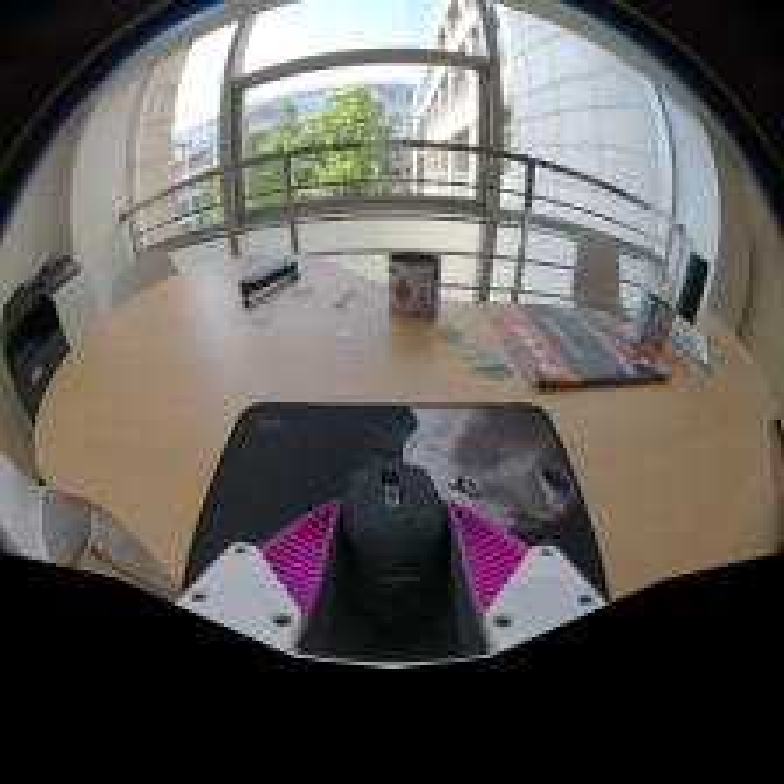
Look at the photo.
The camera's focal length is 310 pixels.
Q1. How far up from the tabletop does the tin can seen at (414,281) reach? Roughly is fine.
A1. 8 cm

